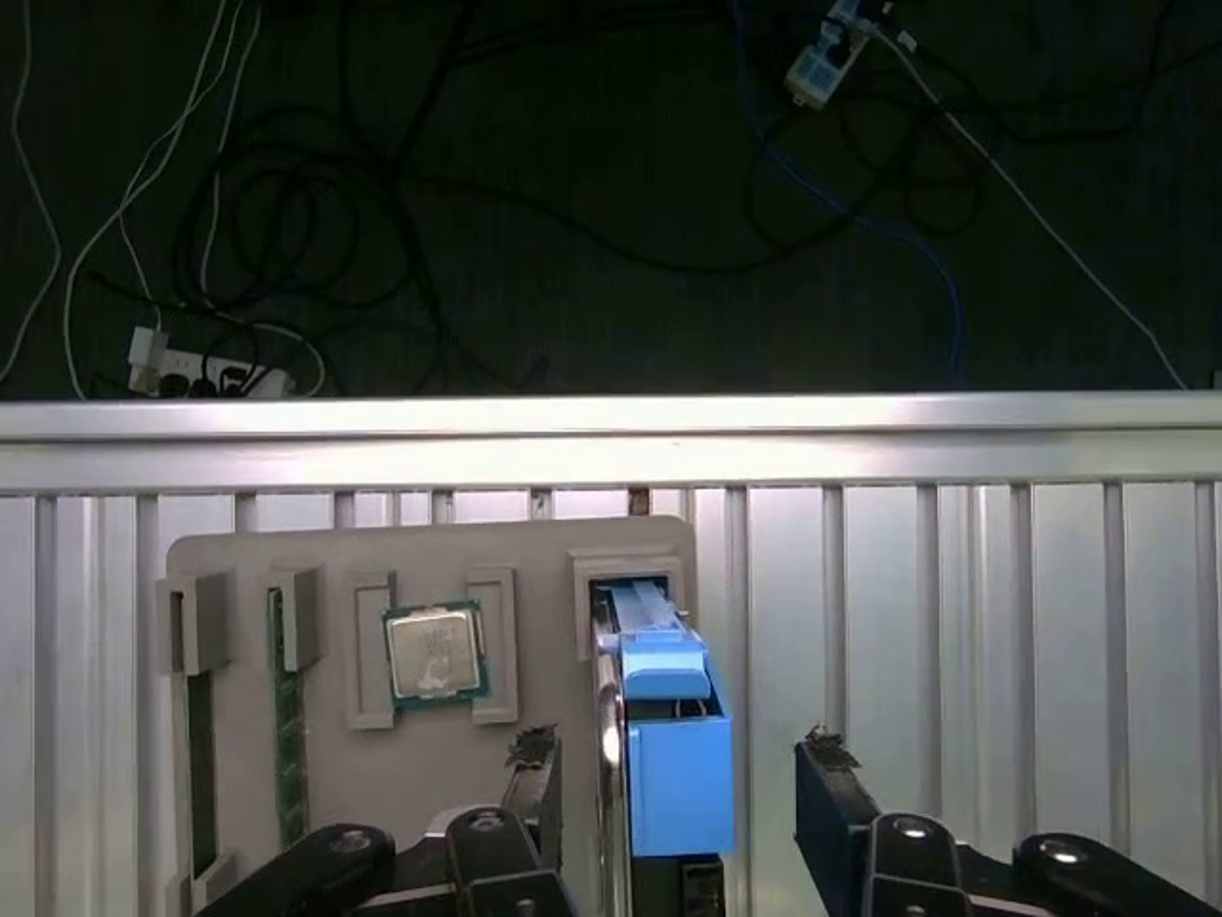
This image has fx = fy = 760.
Input: the depth at the disk at (673,734), in inches?
Output: about 6 inches
Input: the depth at the processor chip at (436,656), in inches?
Output: about 11 inches
Input: the depth at the grey fixture tray at (251,575), in inches?
Output: about 11 inches
Input: the depth at the memory stick at (289,726), in inches?
Output: about 11 inches
